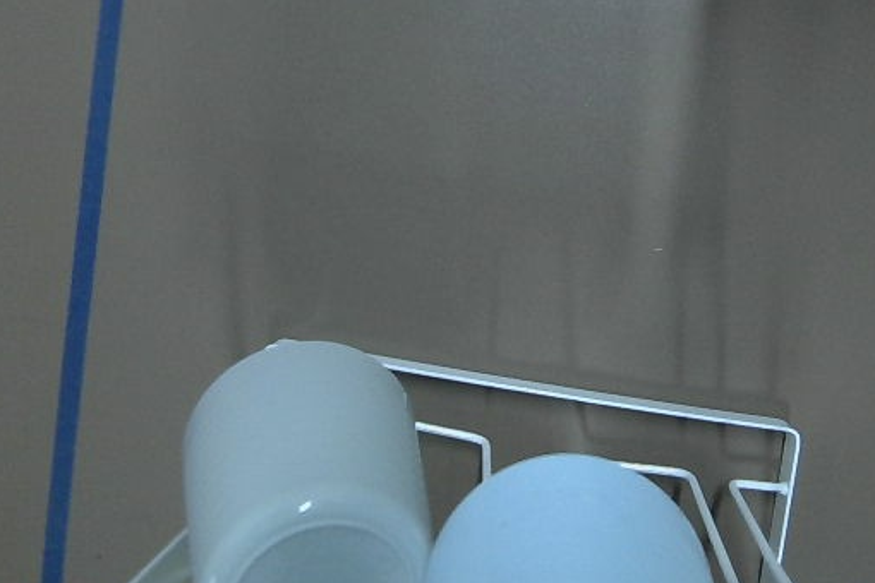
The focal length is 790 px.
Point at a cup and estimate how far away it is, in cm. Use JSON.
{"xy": [302, 475], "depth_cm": 19.0}
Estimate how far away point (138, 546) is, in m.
0.354
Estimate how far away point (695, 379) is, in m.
0.342
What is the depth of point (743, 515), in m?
0.344
